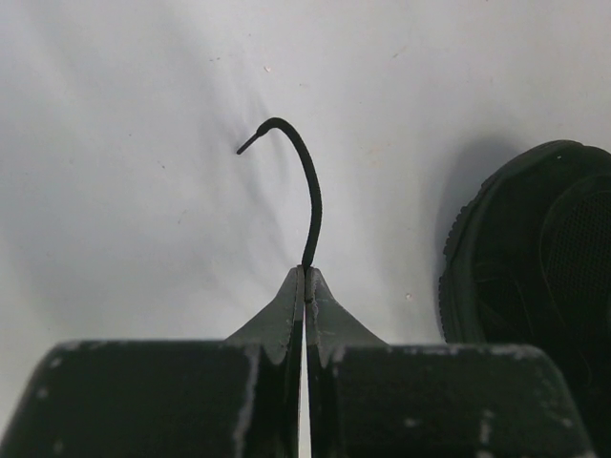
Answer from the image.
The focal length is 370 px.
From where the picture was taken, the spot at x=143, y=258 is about 18.2 centimeters away.
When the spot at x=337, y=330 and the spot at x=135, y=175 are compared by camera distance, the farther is the spot at x=135, y=175.
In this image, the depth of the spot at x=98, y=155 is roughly 17.1 centimeters.
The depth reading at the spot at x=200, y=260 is 18.8 centimeters.
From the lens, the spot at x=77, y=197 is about 17.2 centimeters away.
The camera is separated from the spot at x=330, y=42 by 18.4 centimeters.
